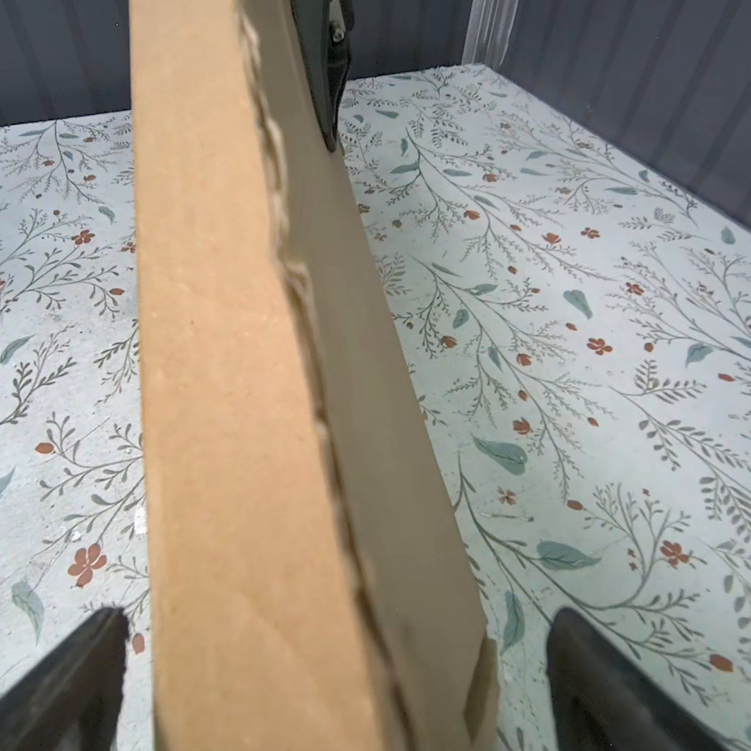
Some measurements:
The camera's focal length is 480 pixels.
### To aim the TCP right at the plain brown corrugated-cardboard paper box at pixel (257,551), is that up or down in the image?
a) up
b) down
a

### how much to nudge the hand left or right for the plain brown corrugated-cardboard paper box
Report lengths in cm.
1.2 centimeters to the left

